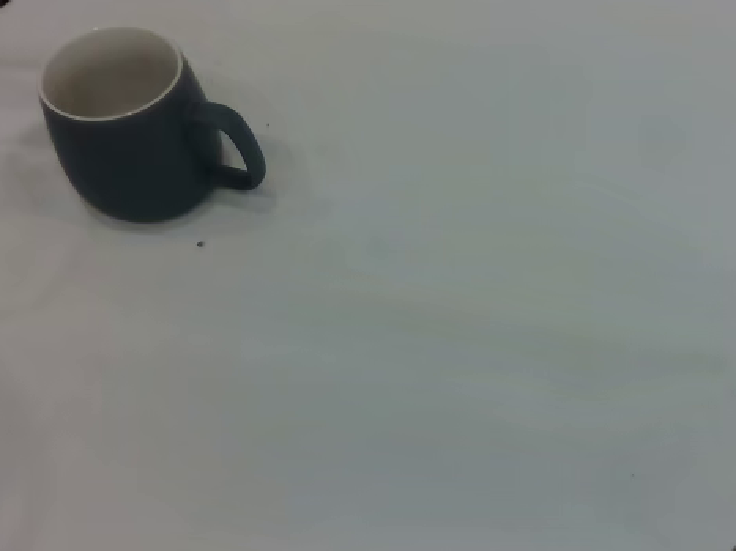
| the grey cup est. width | 9 centimetres |
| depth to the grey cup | 50 centimetres |
